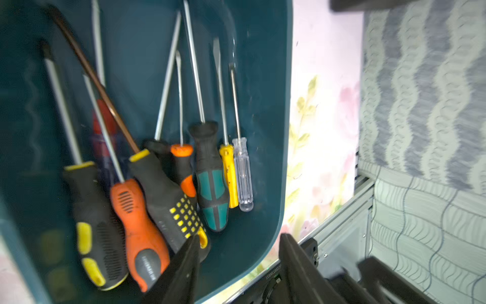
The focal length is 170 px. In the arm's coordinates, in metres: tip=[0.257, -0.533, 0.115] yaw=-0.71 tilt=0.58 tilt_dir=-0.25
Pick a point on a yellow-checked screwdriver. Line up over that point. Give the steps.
Yellow-checked screwdriver: pixel (170, 199)
Going straight down, the gripper lands at: (199, 189)
Gap right in the image ≈ -0.027 m
Gap up in the image ≈ 0.004 m
Image right, in the arm's axes = (cos(yaw), sin(yaw)) = (cos(-0.71), sin(-0.71)) = (0.758, -0.652)
Image up, in the arm's axes = (-sin(yaw), cos(yaw)) = (0.652, 0.758)
Move = gap right * image right + gap up * image up = -0.027 * (0.758, -0.652) + 0.004 * (0.652, 0.758) = (-0.018, 0.021) m
Goal = tip + move = (0.257, -0.533) + (-0.018, 0.021) = (0.239, -0.512) m
Length of the move = sqrt((-0.018)^2 + 0.021^2) = 0.028 m
Already lined up (within 0.02 m)? 0.028 >= 0.02, so no
